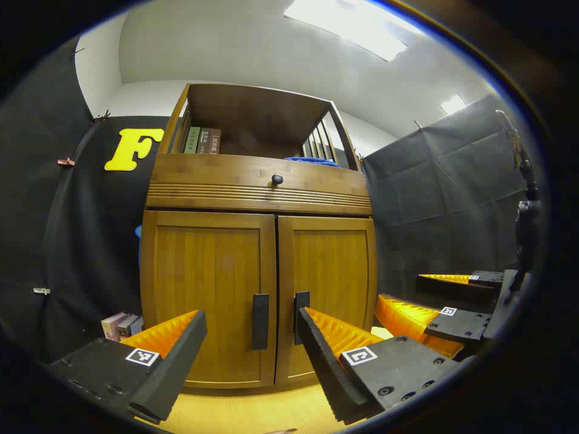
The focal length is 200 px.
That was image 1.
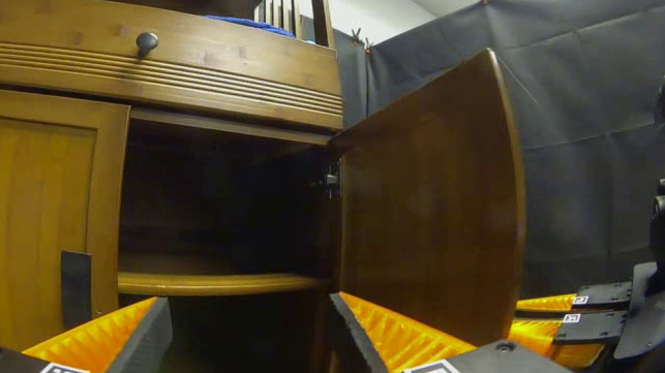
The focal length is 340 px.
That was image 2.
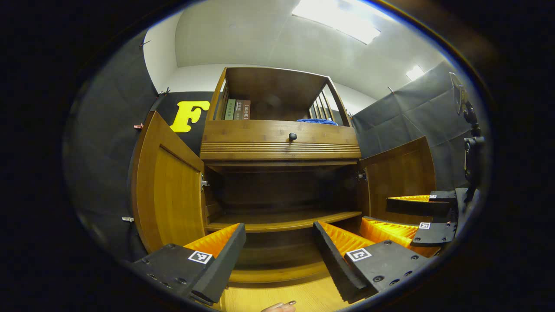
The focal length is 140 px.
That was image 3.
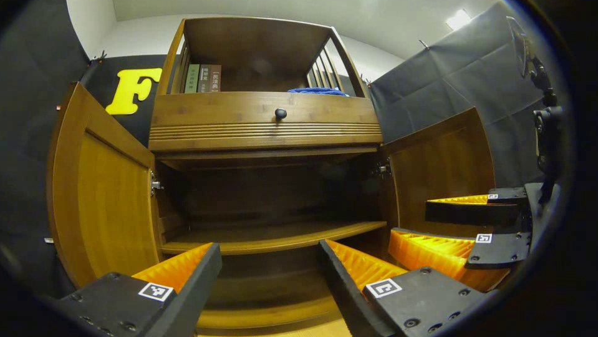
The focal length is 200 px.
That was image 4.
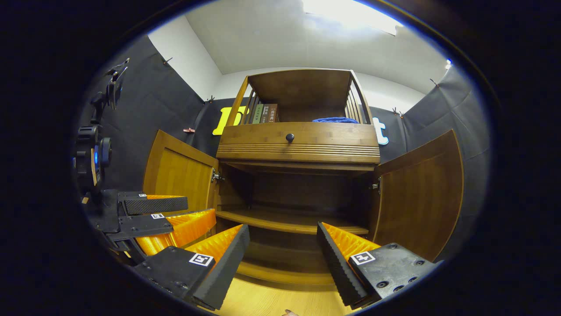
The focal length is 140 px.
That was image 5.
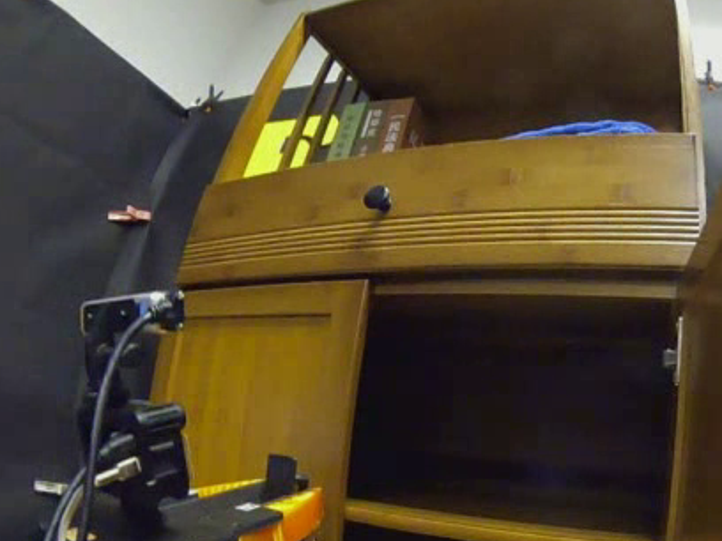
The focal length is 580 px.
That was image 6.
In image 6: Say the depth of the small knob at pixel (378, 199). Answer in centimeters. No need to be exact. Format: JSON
{"result_cm": 52}

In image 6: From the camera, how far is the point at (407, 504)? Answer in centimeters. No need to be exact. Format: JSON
{"result_cm": 52}

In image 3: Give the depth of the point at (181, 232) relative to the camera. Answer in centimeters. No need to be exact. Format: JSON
{"result_cm": 16}

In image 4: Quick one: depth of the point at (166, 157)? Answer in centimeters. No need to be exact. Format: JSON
{"result_cm": 34}

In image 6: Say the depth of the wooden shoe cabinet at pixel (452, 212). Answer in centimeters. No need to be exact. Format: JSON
{"result_cm": 49}

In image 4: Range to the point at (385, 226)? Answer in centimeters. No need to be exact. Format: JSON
{"result_cm": 50}

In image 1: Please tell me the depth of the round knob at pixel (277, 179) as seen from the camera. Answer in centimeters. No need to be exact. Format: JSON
{"result_cm": 42}

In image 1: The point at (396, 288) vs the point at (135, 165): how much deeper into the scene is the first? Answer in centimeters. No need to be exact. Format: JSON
{"result_cm": 37}

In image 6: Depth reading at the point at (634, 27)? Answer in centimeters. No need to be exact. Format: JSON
{"result_cm": 71}

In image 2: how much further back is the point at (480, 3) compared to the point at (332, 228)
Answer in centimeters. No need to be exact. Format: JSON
{"result_cm": 61}

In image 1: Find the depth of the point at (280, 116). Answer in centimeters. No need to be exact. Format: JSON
{"result_cm": 75}

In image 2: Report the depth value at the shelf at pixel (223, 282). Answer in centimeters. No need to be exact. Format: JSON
{"result_cm": 41}

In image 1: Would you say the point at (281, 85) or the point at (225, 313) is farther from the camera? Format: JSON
{"result": "point at (281, 85)"}

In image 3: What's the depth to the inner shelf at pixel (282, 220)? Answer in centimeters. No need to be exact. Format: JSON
{"result_cm": 47}

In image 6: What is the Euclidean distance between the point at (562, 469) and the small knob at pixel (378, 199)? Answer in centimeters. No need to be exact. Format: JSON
{"result_cm": 47}

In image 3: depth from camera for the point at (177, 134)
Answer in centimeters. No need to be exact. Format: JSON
{"result_cm": 74}

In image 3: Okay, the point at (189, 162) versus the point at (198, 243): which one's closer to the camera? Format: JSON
{"result": "point at (198, 243)"}

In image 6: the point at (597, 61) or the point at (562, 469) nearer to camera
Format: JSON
{"result": "point at (562, 469)"}

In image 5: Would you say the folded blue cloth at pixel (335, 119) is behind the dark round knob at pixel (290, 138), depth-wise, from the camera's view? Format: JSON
{"result": true}

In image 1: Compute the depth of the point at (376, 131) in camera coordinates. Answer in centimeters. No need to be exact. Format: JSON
{"result_cm": 224}

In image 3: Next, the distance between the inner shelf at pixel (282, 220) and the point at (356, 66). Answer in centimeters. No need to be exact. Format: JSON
{"result_cm": 251}

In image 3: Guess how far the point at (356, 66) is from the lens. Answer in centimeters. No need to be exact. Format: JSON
{"result_cm": 148}

